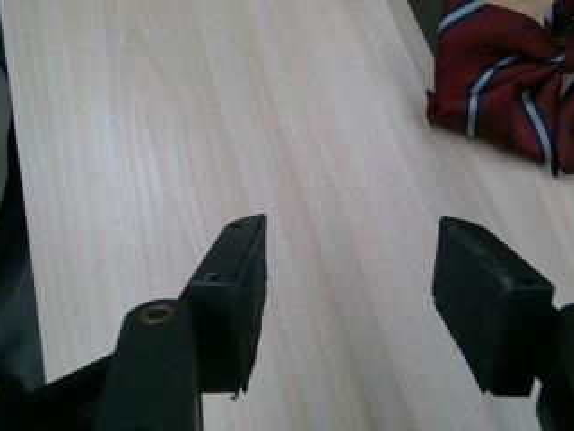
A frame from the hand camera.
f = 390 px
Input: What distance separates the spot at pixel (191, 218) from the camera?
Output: Its depth is about 194 millimeters.
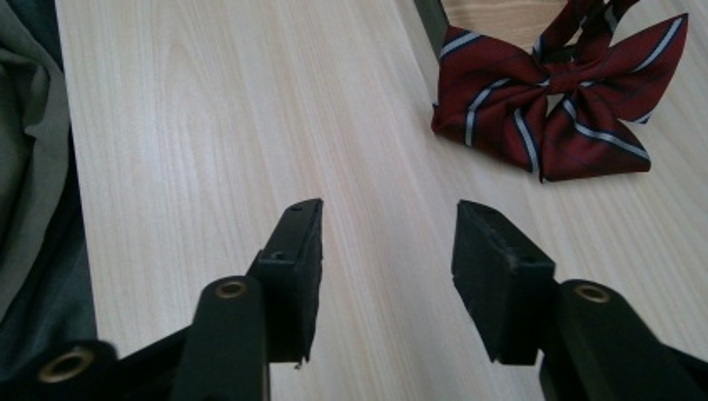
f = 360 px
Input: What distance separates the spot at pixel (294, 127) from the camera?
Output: Its depth is about 220 millimeters.
